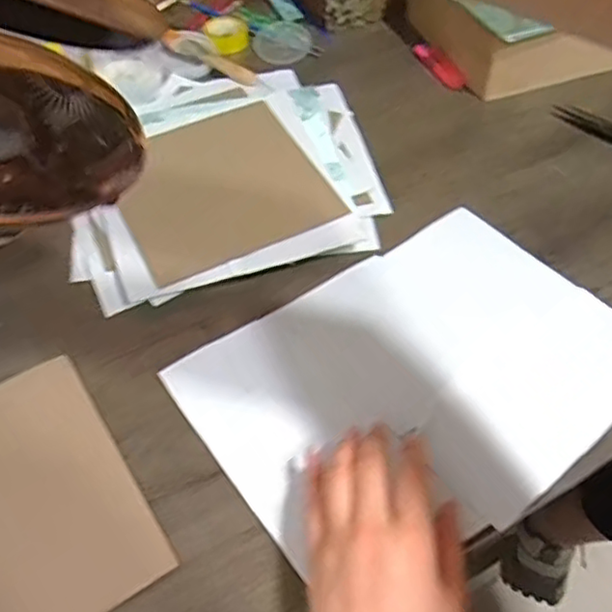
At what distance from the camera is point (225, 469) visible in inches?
17.73

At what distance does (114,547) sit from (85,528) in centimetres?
2.5

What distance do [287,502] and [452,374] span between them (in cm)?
16.4

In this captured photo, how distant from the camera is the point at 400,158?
659mm

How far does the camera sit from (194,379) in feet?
1.608

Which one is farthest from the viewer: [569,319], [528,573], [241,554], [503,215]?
[528,573]

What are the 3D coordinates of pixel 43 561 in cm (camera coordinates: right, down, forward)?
(-16.5, 16.1, 41.1)

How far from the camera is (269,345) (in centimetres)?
50.9

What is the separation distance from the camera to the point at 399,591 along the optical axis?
0.331m

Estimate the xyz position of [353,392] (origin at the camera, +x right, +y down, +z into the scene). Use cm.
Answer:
(3.6, 6.6, 49.5)

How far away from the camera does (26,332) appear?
0.523 metres

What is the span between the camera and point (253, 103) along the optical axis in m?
0.665

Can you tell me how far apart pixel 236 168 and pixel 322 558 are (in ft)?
1.239

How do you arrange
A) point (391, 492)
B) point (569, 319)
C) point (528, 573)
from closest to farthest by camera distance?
point (391, 492) < point (569, 319) < point (528, 573)

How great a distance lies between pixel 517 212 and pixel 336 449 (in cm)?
32.0

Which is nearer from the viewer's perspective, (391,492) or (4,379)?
(391,492)

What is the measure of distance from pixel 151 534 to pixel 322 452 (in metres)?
0.123

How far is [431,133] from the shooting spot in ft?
2.217

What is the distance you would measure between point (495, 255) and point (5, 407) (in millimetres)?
413

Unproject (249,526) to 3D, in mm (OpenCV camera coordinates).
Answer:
(-37, 144, 425)

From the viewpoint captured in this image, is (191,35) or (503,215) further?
(191,35)

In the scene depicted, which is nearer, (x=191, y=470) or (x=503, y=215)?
(x=191, y=470)

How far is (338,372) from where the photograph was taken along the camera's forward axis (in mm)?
502
